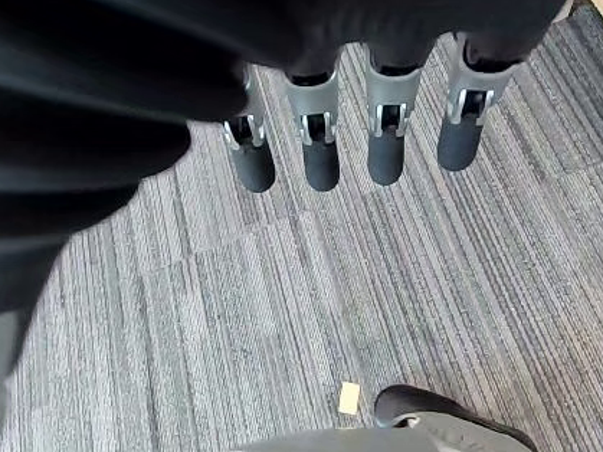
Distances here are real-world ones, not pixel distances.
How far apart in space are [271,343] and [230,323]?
0.070 m

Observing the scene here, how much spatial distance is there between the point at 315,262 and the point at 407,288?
136 mm

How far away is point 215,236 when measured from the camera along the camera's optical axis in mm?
713

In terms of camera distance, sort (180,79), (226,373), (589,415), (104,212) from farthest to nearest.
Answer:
1. (226,373)
2. (589,415)
3. (104,212)
4. (180,79)

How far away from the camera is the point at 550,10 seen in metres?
0.077

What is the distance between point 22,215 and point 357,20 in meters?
0.065

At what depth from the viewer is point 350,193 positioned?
0.669 meters

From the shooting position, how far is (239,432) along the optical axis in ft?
2.053

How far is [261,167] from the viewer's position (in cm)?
17.4

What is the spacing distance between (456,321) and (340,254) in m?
0.182

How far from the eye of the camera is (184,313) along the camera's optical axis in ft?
2.274

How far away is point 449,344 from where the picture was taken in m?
0.586

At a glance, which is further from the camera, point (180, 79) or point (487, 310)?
point (487, 310)

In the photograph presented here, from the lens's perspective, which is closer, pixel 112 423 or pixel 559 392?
pixel 559 392

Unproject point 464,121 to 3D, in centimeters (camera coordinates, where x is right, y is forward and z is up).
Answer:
(5.5, 15.3, 3.5)

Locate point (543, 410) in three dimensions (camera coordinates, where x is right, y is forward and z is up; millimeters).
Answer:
(292, 542, -224)

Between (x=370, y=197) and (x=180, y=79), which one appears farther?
(x=370, y=197)

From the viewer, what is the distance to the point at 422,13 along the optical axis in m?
0.072

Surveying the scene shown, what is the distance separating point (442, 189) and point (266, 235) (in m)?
0.265

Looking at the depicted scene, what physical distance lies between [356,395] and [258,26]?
0.573 metres

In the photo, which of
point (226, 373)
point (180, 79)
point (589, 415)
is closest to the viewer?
point (180, 79)

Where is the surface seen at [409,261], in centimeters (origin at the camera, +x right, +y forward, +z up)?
(15.0, 62.3, -4.9)

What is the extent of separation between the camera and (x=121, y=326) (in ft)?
2.363
